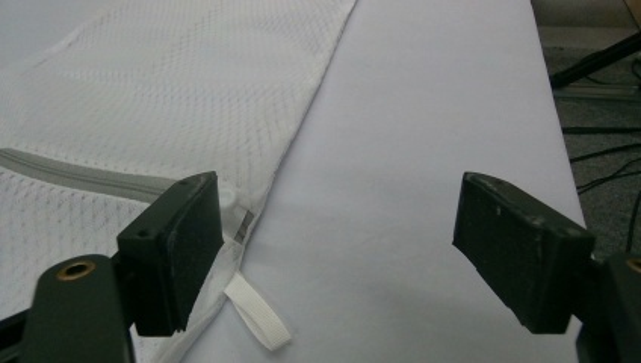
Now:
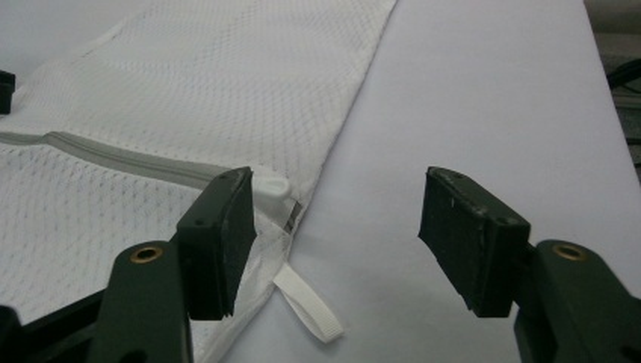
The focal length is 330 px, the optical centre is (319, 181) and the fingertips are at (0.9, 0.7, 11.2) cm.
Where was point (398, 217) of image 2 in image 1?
[349, 221]
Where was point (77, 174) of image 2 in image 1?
[22, 192]
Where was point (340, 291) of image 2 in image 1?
[291, 297]
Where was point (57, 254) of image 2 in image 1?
[3, 276]
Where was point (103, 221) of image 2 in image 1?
[50, 240]
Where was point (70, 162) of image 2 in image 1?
[15, 180]
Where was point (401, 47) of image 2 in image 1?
[358, 50]
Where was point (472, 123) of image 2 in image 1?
[426, 124]
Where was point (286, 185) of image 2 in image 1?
[232, 196]
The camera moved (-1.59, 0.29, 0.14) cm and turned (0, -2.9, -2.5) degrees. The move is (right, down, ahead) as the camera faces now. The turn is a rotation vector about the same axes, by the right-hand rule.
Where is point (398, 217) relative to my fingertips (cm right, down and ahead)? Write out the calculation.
Match in image 1: (349, 221)
Lens distortion: small
Without the rotation = (349, 221) rotated by (0, 2.9, 2.5) degrees = (364, 223)
Parallax in x = 364 − 398 = -34 px
Pixels from centre = 364 − 319 = 45 px
Depth = (focal length × move right − pixels from centre × move ahead) ÷ parallax = (330 × (-1.59) − 45 × 0.14) ÷ (-34) = (-524.7 − 6.3) ÷ (-34) = -531 ÷ (-34) = 15.6 cm
Right of the camera = (x − centre x) × depth ÷ focal length = (398 − 319) × 15.6 ÷ 330 = 3.7 cm
Down from the camera = (y − centre y) × depth ÷ focal length = (217 − 181) × 15.6 ÷ 330 = 1.7 cm
From the fingertips = (right, down, depth) − fingertips = (3.7, 1.7, 15.6) − (0.9, 0.7, 11.2) = (2.8, 1.0, 4.4) cm
Between the fingers? no
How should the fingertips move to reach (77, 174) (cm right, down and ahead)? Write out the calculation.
Match in image 1: (22, 192)
Lens distortion: small
Without the rotation = (22, 192) rotated by (0, 2.9, 2.5) degrees = (51, 179)
Parallax in x = 51 − 77 = -26 px
Pixels from centre = 51 − 319 = -268 px
Depth = (focal length × move right − pixels from centre × move ahead) ÷ parallax = (330 × (-1.59) − (-268) × 0.14) ÷ (-26) = (-524.7 − (-37.52)) ÷ (-26) = -487.18 ÷ (-26) = 18.7 cm
Right of the camera ≈ -13.9 cm
Down from the camera ≈ -0.4 cm
From the fingertips = (right, down, depth) − fingertips = (-13.9, -0.4, 18.7) − (0.9, 0.7, 11.2) = (-14.8, -1.1, 7.5) cm
Between the fingers? no
